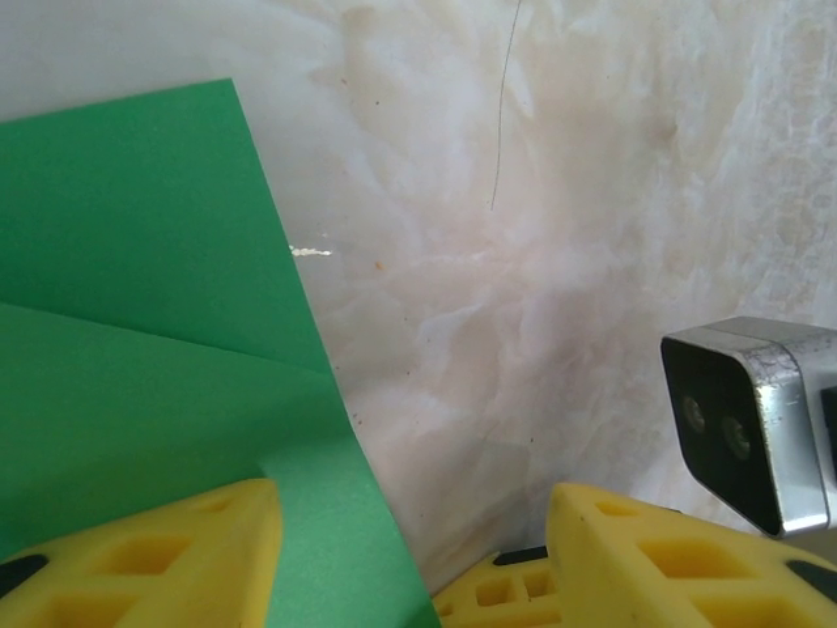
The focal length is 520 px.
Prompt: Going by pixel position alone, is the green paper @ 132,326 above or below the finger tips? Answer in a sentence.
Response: In the photo, the green paper @ 132,326 is above the finger tips.

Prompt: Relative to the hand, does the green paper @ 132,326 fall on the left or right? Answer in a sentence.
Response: To center on the green paper @ 132,326, the arm must translate left.

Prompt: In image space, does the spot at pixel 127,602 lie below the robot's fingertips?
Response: Yes.

